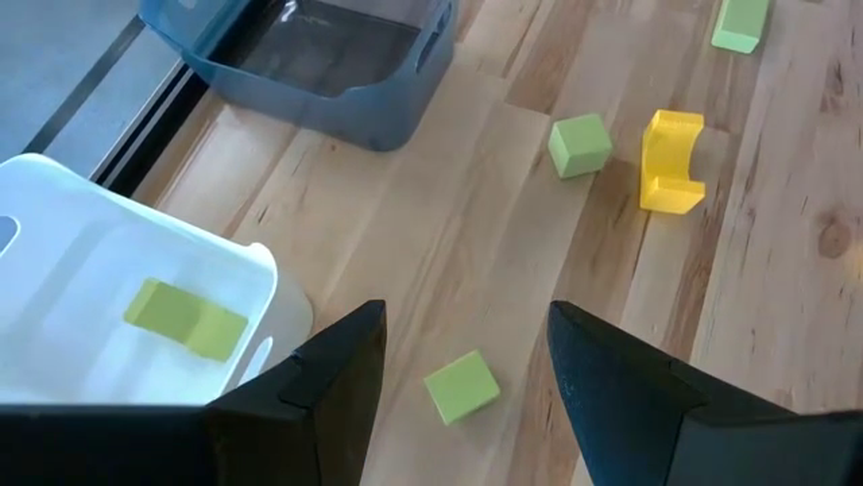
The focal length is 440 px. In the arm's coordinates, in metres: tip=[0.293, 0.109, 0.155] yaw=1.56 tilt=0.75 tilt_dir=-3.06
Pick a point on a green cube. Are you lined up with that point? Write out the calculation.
Green cube: at (460, 386)
Going straight down, the gripper lands at: (479, 383)
Gap right in the image ≈ -0.010 m
Gap up in the image ≈ -0.002 m
Image right, in the arm's axes = (cos(yaw), sin(yaw)) = (cos(1.56), sin(1.56)) = (0.011, 1.000)
Image up, in the arm's axes = (-sin(yaw), cos(yaw)) = (-1.000, 0.011)
Move = gap right × image right + gap up × image up = -0.010 × (0.011, 1.000) + (-0.002) × (-1.000, 0.011) = (0.002, -0.010) m
New position = tip + move = (0.293, 0.109) + (0.002, -0.010) = (0.295, 0.099) m
Distance to move = √(0.002² + (-0.010)²) = 0.010 m
Lined up (within 0.02 m)? 0.010 < 0.02, so yes
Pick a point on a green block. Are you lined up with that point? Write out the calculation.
Green block: at (188, 320)
Going straight down, the gripper lands at: (479, 383)
Gap right in the image ≈ -0.182 m
Gap up in the image ≈ 0.039 m
Image right, in the arm's axes = (cos(yaw), sin(yaw)) = (cos(1.56), sin(1.56)) = (0.011, 1.000)
Image up, in the arm's axes = (-sin(yaw), cos(yaw)) = (-1.000, 0.011)
Move = gap right × image right + gap up × image up = -0.182 × (0.011, 1.000) + 0.039 × (-1.000, 0.011) = (-0.041, -0.182) m
New position = tip + move = (0.293, 0.109) + (-0.041, -0.182) = (0.252, -0.073) m
Distance to move = √((-0.041)² + (-0.182)²) = 0.187 m
Lined up (within 0.02 m)? 0.187 ≥ 0.02, so no
